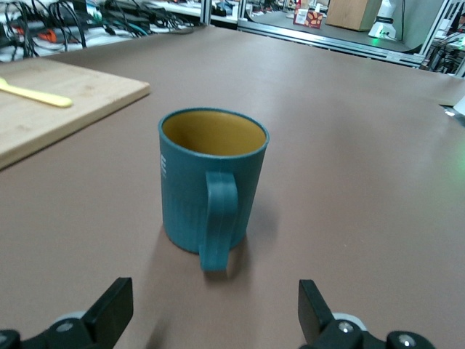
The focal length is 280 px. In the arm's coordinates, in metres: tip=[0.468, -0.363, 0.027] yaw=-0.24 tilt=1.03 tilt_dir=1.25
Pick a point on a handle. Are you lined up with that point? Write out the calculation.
Handle: pixel (221, 209)
Spot straight below the gripper: (212, 316)
Error right in the image ≈ -0.001 m
Error up in the image ≈ 0.030 m
Image right, in the arm's axes = (cos(yaw), sin(yaw)) = (cos(-0.24), sin(-0.24)) = (0.971, -0.238)
Image up, in the arm's axes = (-sin(yaw), cos(yaw)) = (0.238, 0.971)
Move = error right · image right + error up · image up = -0.001 · (0.971, -0.238) + 0.030 · (0.238, 0.971) = (0.006, 0.029) m
Goal = tip + move = (0.468, -0.363) + (0.006, 0.029) = (0.474, -0.334) m
Distance to move = √(0.006² + 0.029²) = 0.030 m
Lined up (within 0.02 m)? 0.030 ≥ 0.02, so no
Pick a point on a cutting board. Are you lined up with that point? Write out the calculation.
Cutting board: pixel (33, 125)
Spot straight below the gripper: (212, 316)
Error right in the image ≈ -0.225 m
Error up in the image ≈ 0.208 m
Image right, in the arm's axes = (cos(yaw), sin(yaw)) = (cos(-0.24), sin(-0.24)) = (0.971, -0.238)
Image up, in the arm's axes = (-sin(yaw), cos(yaw)) = (0.238, 0.971)
Move = error right · image right + error up · image up = -0.225 · (0.971, -0.238) + 0.208 · (0.238, 0.971) = (-0.169, 0.256) m
Goal = tip + move = (0.468, -0.363) + (-0.169, 0.256) = (0.299, -0.107) m
Distance to move = √((-0.169)² + 0.256²) = 0.307 m
Lined up (within 0.02 m)? 0.307 ≥ 0.02, so no
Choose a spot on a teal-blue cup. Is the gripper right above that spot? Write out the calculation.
Teal-blue cup: pixel (212, 148)
Spot straight below the gripper: (212, 316)
Error right in the image ≈ -0.011 m
Error up in the image ≈ 0.118 m
Image right, in the arm's axes = (cos(yaw), sin(yaw)) = (cos(-0.24), sin(-0.24)) = (0.971, -0.238)
Image up, in the arm's axes = (-sin(yaw), cos(yaw)) = (0.238, 0.971)
Move = error right · image right + error up · image up = -0.011 · (0.971, -0.238) + 0.118 · (0.238, 0.971) = (0.017, 0.117) m
Goal = tip + move = (0.468, -0.363) + (0.017, 0.117) = (0.485, -0.246) m
Distance to move = √(0.017² + 0.117²) = 0.118 m
Lined up (within 0.02 m)? 0.118 ≥ 0.02, so no
